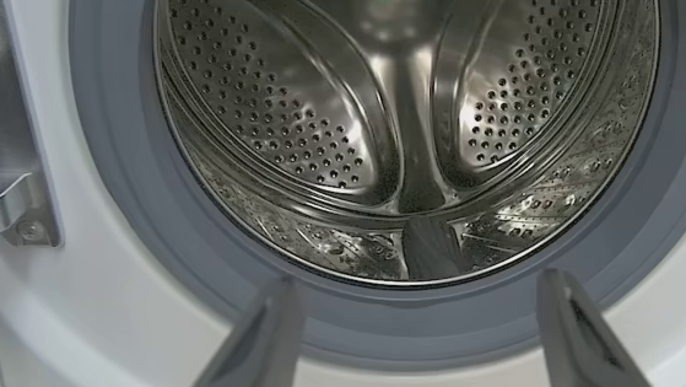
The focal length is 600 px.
| depth at the drum at 401,41 | 0.55 meters |
| the spot at pixel 20,89 vs the spot at pixel 500,135 farther | the spot at pixel 500,135 |
| camera range to the spot at pixel 379,144 | 0.59 meters |
| the drum at 401,41–the spot at pixel 379,144 distance | 0.10 meters |
| distance camera to the spot at pixel 502,46 | 0.52 meters |
| the spot at pixel 679,168 camera depth | 0.29 meters |
| viewer distance to the spot at pixel 546,33 | 0.51 meters |
| 3D dist the spot at pixel 502,46 to the spot at pixel 500,135 | 0.08 meters |
